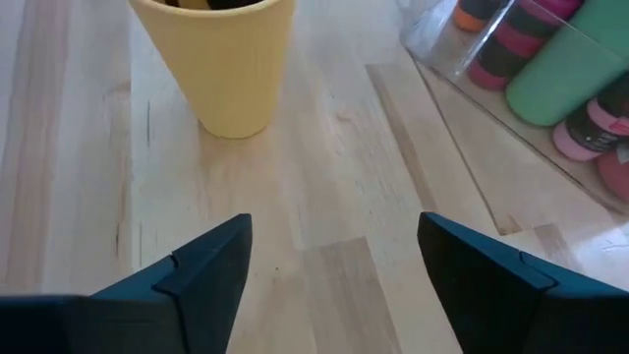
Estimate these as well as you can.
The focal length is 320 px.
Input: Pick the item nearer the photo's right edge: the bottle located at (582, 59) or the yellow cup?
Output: the bottle
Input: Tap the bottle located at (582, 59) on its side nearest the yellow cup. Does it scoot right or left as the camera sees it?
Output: right
